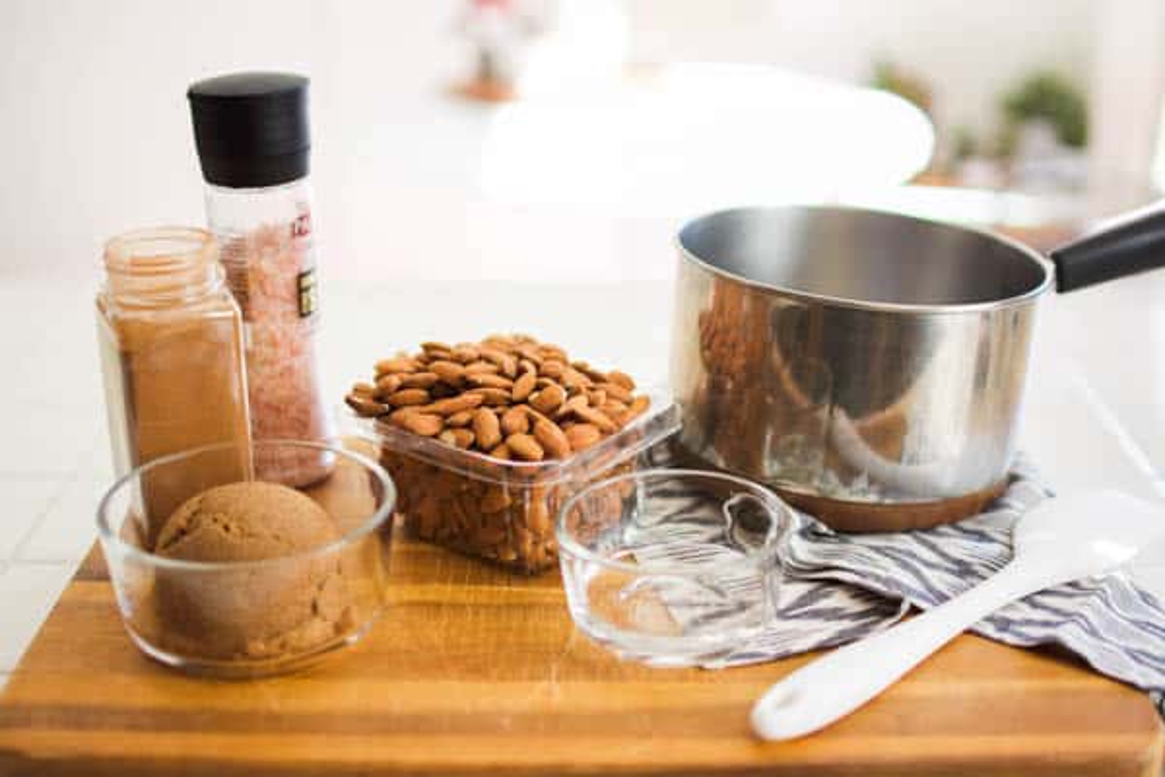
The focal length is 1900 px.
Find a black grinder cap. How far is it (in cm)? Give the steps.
Position in the image: (251, 129)
Edge pixels: (187, 96), (307, 158)
Size in pixels = sqrt((307 - 187)**2 + (158 - 96)**2) = 135 px
True size ~ 5.7 cm
Distance from the camera = focal length * true size / size in pixels = 1900 * 5.7 / 135 = 80.2 cm
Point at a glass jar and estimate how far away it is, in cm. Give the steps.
Position in the image: (171, 360)
Edge pixels: (156, 232), (187, 496)
Size in pixels = sqrt((187 - 156)**2 + (496 - 232)**2) = 266 px
True size ~ 10.8 cm
Distance from the camera = focal length * true size / size in pixels = 1900 * 10.8 / 266 = 77.1 cm
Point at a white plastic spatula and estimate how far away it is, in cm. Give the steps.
Position in the image: (915, 640)
Edge pixels: (756, 729), (1148, 504)
Size in pixels = sqrt((1148 - 756)**2 + (729 - 504)**2) = 452 px
True size ~ 18.5 cm
Distance from the camera = focal length * true size / size in pixels = 1900 * 18.5 / 452 = 77.8 cm
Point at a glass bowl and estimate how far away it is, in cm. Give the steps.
Position in the image: (249, 589)
Edge pixels: (109, 574), (385, 554)
Size in pixels = sqrt((385 - 109)**2 + (574 - 554)**2) = 277 px
True size ~ 10.6 cm
Distance from the camera = focal length * true size / size in pixels = 1900 * 10.6 / 277 = 72.7 cm
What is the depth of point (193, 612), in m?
0.72
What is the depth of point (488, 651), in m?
0.75
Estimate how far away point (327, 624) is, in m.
0.73
